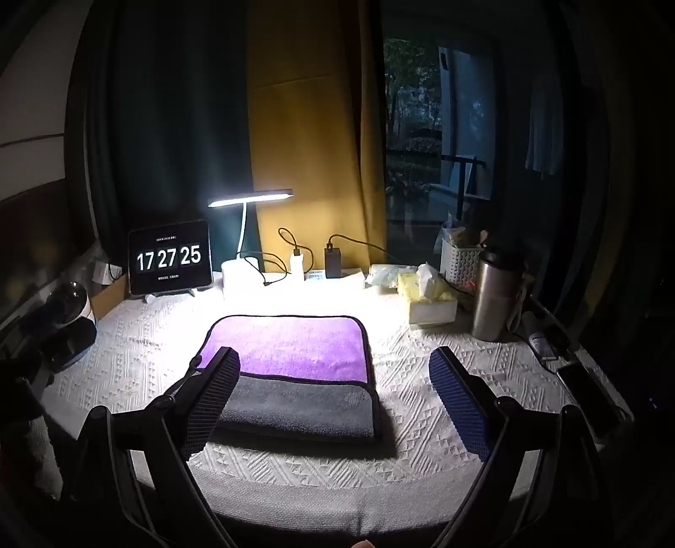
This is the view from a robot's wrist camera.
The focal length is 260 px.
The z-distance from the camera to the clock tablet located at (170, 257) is 58.7 cm.
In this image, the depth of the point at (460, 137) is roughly 209.0 cm.
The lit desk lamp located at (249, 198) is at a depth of 42.5 cm.
